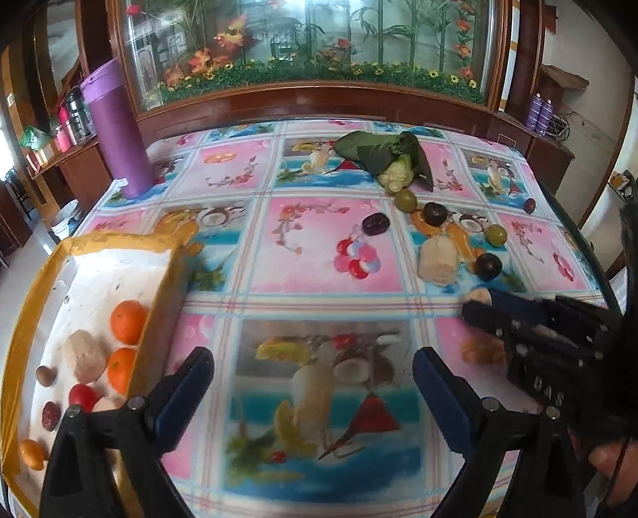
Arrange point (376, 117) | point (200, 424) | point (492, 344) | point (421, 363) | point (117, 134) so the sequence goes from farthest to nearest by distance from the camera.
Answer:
point (376, 117)
point (117, 134)
point (492, 344)
point (200, 424)
point (421, 363)

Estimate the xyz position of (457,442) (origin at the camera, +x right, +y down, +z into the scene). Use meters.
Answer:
(0.046, 0.058, 0.058)

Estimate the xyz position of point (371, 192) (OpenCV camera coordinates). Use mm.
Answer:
(61, -78, 287)

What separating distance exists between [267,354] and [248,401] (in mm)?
35

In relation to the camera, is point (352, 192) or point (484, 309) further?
point (352, 192)

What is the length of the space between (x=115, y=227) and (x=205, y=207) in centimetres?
14.2

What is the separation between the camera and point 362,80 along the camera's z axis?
0.908 meters

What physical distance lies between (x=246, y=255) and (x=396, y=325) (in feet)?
0.458

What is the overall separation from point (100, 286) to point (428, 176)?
0.388 meters

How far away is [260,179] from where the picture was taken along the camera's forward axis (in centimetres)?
30.8

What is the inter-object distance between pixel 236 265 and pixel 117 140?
270 mm

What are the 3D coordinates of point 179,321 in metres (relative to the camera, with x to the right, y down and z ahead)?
(-0.110, 0.048, 0.175)

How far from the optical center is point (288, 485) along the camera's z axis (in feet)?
0.340

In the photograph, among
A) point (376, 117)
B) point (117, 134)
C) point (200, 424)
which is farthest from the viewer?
point (376, 117)

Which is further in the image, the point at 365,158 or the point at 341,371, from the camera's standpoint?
the point at 365,158

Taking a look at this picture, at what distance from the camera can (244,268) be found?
0.691 ft

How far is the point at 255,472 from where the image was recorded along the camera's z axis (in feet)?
0.354

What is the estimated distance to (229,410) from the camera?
5.27 inches

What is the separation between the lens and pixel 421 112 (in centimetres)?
95.7

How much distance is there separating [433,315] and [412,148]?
19.1 centimetres

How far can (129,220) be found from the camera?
10.51 inches

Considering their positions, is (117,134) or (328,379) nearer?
(328,379)

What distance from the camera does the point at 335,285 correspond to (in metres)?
0.199
